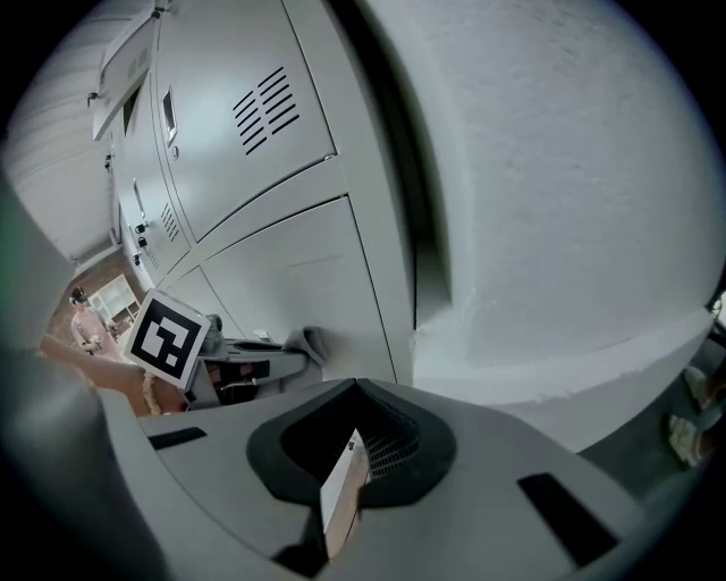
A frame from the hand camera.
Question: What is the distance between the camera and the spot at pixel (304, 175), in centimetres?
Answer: 11.9 cm

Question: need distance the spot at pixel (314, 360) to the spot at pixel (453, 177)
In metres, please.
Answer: 0.238 m

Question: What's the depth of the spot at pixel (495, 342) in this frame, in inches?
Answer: 3.9 in

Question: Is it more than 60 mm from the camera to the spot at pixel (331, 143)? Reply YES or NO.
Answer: YES

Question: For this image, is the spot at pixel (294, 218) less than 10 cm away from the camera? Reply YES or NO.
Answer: NO

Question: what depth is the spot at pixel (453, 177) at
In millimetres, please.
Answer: 77 mm

